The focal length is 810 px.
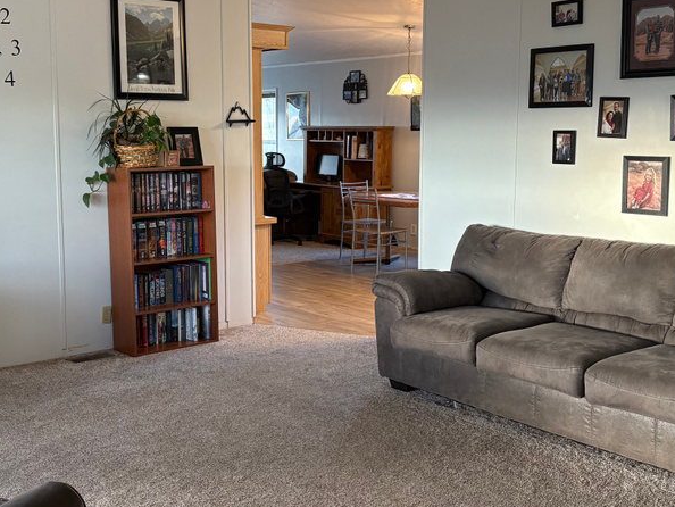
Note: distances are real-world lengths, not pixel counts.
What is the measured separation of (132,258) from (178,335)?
676mm

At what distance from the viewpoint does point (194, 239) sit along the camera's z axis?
524 centimetres

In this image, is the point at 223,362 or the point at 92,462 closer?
the point at 92,462

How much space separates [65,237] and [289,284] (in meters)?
3.12

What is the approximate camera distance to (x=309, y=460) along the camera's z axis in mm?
3437

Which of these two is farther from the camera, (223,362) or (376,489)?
(223,362)

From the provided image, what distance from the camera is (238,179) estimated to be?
18.5 ft

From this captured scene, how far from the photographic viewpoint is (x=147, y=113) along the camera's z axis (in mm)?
5107

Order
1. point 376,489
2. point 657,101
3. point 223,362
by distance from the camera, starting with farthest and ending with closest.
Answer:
point 223,362 → point 657,101 → point 376,489

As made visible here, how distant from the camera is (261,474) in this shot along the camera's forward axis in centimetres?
329

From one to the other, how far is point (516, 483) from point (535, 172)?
2020mm

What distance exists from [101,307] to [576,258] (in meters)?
2.91

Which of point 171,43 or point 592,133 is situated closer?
point 592,133

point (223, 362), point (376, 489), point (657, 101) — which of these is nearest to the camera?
point (376, 489)

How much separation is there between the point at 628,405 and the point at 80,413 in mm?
2543

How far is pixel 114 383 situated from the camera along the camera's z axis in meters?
4.46

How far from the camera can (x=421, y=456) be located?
138 inches

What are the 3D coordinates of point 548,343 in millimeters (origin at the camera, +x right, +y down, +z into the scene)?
(946, 405, 3689)

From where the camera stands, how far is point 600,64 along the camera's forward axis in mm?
4340

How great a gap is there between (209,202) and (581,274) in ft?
7.76

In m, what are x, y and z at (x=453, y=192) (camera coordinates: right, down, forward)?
(0.74, -0.39, 5.14)

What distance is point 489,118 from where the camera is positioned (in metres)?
4.89

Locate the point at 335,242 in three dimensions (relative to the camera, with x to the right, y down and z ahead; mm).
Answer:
(-27, -149, 10852)
